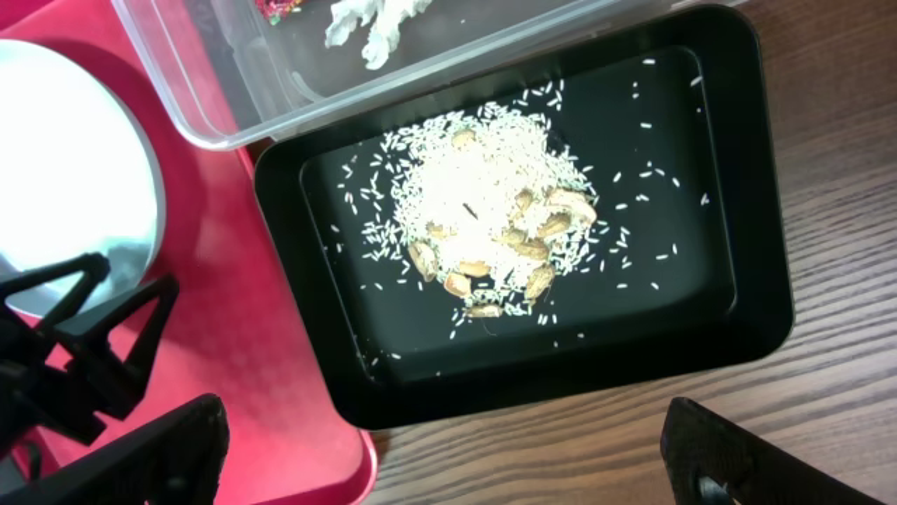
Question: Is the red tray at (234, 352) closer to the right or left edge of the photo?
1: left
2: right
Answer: 1

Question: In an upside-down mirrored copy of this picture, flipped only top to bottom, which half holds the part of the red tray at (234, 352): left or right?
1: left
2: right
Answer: 1

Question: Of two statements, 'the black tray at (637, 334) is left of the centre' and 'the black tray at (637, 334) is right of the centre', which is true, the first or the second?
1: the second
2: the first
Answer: 1

